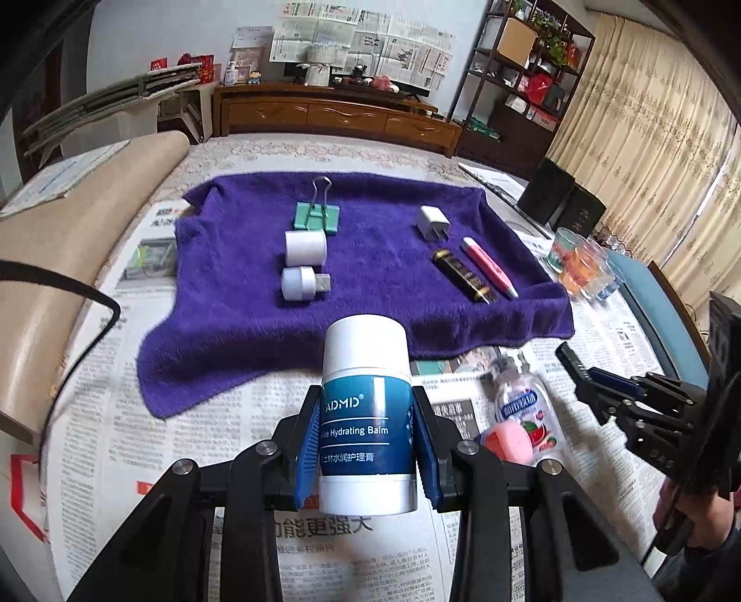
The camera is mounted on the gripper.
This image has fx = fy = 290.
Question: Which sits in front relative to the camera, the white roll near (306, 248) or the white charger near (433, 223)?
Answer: the white roll

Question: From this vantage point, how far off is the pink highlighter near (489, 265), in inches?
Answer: approx. 10.7 in

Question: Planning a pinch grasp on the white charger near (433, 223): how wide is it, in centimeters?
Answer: approx. 3.6 cm

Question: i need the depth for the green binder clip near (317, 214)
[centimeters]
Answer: approx. 25.4 cm

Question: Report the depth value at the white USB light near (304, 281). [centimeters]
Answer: approx. 19.1 cm

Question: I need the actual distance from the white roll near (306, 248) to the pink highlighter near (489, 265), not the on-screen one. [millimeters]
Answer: approx. 184 mm

